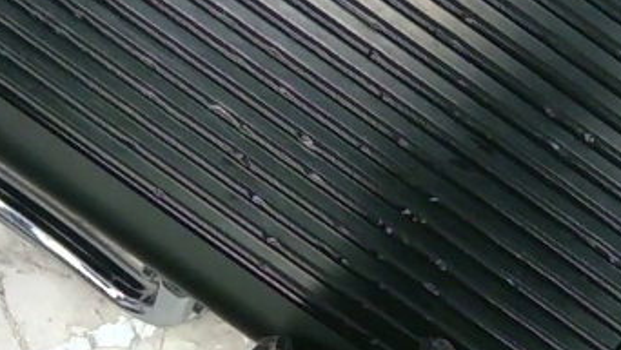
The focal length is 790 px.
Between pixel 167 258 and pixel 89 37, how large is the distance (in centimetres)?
4.5

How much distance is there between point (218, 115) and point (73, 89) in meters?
0.029

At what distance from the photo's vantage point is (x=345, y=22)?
0.502 ft

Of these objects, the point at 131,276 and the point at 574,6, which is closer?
the point at 574,6

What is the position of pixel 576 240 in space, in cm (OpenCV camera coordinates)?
(5.0, 1.2, 14.4)

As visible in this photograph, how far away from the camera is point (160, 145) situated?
15.7 cm

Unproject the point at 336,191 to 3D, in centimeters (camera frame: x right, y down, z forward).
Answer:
(0.5, 0.3, 15.2)

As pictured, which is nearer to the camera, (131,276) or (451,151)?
(451,151)

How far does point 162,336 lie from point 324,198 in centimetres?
9.8

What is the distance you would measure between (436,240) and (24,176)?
8.3 cm

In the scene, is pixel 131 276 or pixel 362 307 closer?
pixel 362 307

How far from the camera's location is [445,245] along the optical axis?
148 mm

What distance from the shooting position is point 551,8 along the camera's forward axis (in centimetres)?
14.7

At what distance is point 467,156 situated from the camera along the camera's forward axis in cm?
14.8

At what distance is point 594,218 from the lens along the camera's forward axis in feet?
0.472

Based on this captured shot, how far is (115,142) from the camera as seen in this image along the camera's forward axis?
159 millimetres

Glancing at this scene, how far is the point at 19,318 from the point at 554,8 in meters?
0.176

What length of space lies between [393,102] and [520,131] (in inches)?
0.97

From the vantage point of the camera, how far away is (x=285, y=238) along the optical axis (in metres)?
0.153

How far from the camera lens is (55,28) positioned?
161mm

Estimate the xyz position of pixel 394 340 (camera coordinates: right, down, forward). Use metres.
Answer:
(0.016, 0.032, 0.149)
